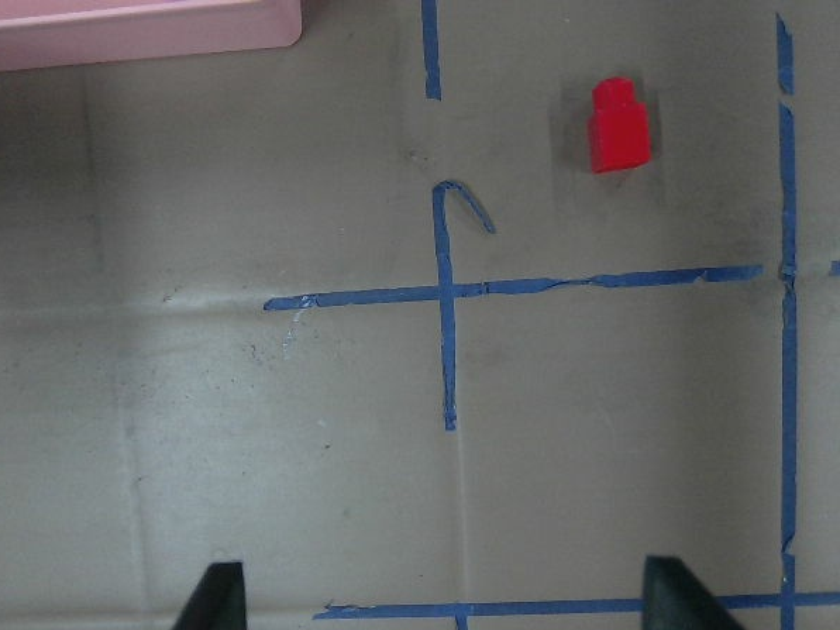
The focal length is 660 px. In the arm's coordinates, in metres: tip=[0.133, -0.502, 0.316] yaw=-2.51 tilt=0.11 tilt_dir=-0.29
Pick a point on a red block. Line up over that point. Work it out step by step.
Red block: at (619, 123)
Spot straight below the gripper: (439, 405)
Offset right in the image ≈ 0.120 m
Offset up in the image ≈ 0.187 m
Image right, in the arm's axes = (cos(yaw), sin(yaw)) = (cos(-2.51), sin(-2.51)) = (-0.807, -0.590)
Image up, in the arm's axes = (-sin(yaw), cos(yaw)) = (0.590, -0.807)
Move = offset right × image right + offset up × image up = 0.120 × (-0.807, -0.590) + 0.187 × (0.590, -0.807) = (0.013, -0.222) m
Goal = tip + move = (0.133, -0.502) + (0.013, -0.222) = (0.146, -0.724) m
Distance to move = √(0.013² + (-0.222)²) = 0.222 m
Already lined up (within 0.02 m)? 0.222 ≥ 0.02, so no
